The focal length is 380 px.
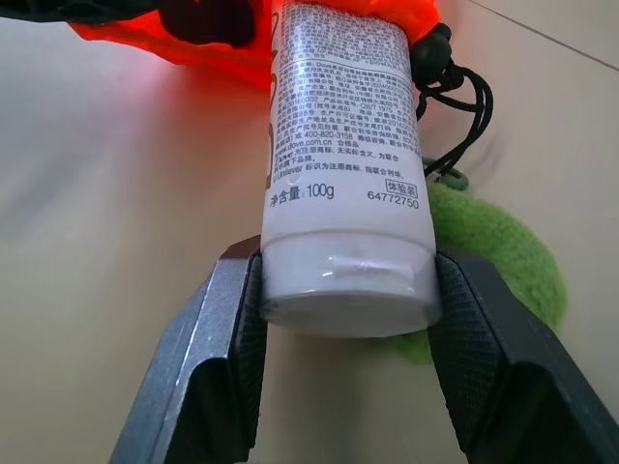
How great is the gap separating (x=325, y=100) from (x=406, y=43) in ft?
0.16

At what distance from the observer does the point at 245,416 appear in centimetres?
6.7

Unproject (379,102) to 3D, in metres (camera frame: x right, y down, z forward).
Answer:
(0.020, -0.034, 0.100)

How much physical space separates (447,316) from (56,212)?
5.48 inches

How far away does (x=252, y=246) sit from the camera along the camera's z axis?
0.286 feet

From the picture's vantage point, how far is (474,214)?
0.12 meters

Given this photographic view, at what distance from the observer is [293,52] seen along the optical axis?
0.356ft

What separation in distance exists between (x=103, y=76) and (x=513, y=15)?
234 millimetres

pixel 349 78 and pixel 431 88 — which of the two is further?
pixel 431 88

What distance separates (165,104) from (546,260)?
0.16 m

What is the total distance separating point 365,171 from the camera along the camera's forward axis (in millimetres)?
85

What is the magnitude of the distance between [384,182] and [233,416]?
0.06 m

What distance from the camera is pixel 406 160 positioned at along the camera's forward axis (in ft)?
0.30

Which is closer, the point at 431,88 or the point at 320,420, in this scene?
the point at 320,420

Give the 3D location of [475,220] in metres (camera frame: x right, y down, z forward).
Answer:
(0.052, -0.003, 0.116)

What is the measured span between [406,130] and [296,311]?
0.181 ft

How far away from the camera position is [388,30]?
11.9cm

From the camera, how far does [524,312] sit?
6.5 cm

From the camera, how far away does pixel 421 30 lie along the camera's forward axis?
125 mm

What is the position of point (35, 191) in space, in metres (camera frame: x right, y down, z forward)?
(-0.104, -0.015, 0.146)

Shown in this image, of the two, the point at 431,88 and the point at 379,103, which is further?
the point at 431,88
